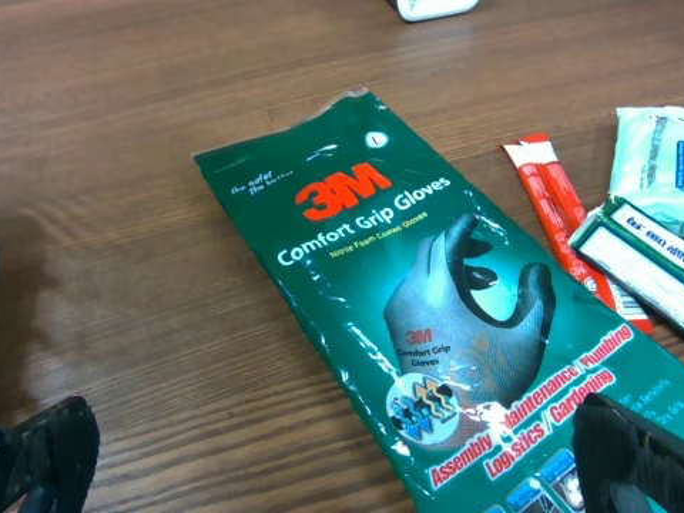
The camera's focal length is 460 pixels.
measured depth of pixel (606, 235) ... 23.6cm.
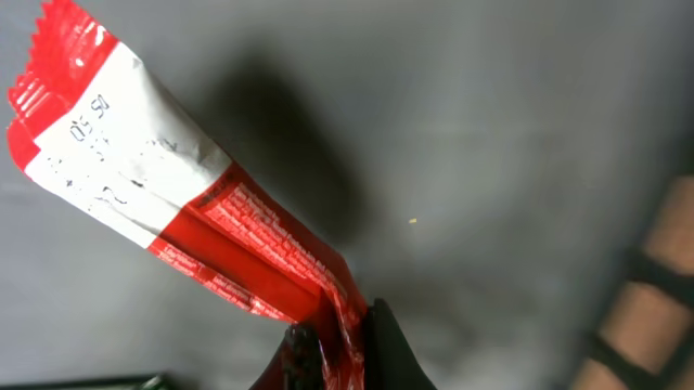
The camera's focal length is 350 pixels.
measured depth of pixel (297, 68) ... 8.5cm.
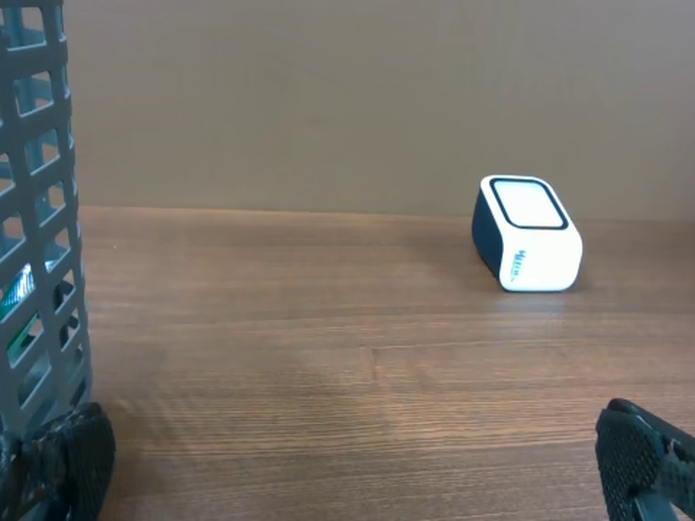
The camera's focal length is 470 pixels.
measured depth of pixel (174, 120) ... 56.7cm.
